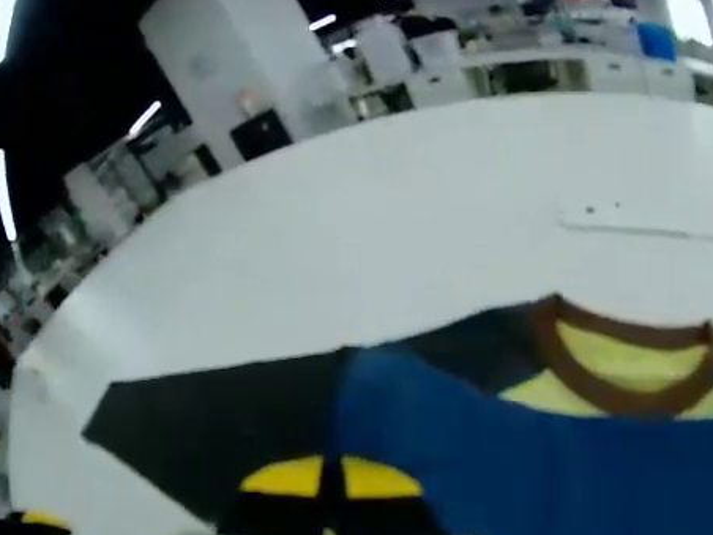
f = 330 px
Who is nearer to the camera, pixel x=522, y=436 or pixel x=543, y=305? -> Pixel x=522, y=436.
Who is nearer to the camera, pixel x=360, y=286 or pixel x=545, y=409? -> Pixel x=545, y=409.
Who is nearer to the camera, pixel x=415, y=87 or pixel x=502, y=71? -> Pixel x=415, y=87.
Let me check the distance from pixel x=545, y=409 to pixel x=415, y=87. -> roughly 215.9 centimetres
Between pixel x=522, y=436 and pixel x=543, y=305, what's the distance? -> approx 8.8 centimetres
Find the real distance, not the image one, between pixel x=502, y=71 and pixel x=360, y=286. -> roughly 309.9 centimetres
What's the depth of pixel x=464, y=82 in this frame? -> Around 176.5 centimetres.
